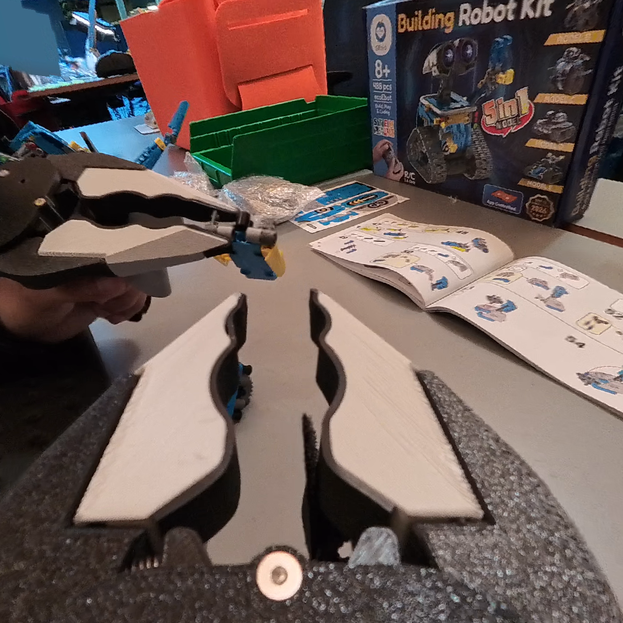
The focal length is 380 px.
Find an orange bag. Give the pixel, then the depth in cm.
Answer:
[233, 49], 68.6 cm

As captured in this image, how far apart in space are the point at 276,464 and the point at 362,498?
175mm

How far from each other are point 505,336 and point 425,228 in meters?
0.20

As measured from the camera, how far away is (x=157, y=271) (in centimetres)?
21.8

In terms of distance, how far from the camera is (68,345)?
310 millimetres

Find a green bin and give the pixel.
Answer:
(272, 142)

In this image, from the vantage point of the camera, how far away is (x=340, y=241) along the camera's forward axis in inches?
18.31

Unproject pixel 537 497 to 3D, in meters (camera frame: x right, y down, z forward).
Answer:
(0.039, 0.032, 0.067)

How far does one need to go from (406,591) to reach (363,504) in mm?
18

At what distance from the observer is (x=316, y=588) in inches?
1.89

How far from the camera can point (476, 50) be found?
1.455ft

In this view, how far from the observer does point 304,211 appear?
56.7 cm

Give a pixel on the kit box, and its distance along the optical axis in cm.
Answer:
(492, 103), 45.4 cm

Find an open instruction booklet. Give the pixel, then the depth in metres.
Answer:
[541,322], 0.310 metres

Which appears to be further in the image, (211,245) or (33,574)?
(211,245)

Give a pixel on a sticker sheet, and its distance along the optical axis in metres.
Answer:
(345, 203), 0.584 metres

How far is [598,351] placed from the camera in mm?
287

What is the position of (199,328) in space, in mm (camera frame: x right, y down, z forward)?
(-33, 5, 108)

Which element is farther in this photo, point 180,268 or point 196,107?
point 196,107

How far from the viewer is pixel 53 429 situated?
22.8 cm

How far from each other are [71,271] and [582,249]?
1.511 ft

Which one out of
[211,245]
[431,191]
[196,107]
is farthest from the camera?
[196,107]
